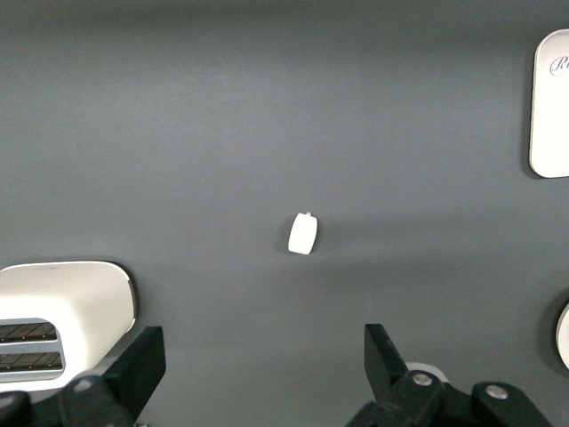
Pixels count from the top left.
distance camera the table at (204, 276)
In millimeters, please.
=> about 592 millimeters
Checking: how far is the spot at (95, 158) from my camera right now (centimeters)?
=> about 55 centimeters
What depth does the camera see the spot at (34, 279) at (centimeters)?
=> about 49 centimeters
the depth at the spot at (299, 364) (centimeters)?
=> about 62 centimeters
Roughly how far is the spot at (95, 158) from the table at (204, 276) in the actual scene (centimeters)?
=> about 26 centimeters
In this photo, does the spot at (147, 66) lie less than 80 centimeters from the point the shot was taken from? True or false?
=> true
